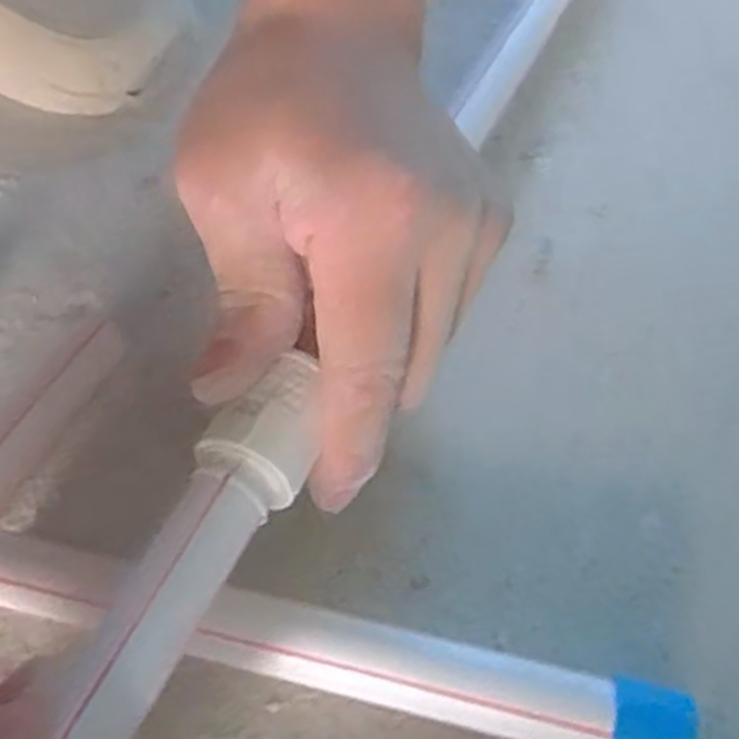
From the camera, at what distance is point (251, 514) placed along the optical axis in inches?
9.21

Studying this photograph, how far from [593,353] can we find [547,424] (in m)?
0.036

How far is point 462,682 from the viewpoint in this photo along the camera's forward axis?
0.793ft

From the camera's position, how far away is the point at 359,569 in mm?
277

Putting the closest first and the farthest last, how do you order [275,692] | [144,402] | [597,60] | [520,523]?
1. [275,692]
2. [520,523]
3. [144,402]
4. [597,60]

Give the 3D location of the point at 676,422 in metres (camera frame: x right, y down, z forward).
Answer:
(0.105, 0.018, 0.315)

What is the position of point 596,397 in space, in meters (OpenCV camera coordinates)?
(0.079, 0.010, 0.319)

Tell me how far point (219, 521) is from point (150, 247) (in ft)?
0.536

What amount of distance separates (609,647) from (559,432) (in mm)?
74

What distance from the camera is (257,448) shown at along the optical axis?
234mm

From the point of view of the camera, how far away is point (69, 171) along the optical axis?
38.5 centimetres

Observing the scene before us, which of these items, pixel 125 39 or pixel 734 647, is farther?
pixel 125 39

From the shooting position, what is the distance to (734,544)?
0.285 metres

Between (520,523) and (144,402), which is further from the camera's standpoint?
(144,402)

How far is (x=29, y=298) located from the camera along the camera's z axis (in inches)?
13.38

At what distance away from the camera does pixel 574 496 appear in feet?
0.972

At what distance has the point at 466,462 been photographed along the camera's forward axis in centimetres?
30.3

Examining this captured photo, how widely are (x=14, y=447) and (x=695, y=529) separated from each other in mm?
210

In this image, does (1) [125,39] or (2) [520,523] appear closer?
(2) [520,523]

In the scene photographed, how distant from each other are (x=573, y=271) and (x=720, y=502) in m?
0.105

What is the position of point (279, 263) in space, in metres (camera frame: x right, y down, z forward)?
(-0.024, -0.029, 0.245)

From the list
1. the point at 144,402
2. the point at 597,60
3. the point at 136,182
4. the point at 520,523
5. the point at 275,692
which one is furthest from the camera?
the point at 597,60

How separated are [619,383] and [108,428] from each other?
0.580 feet
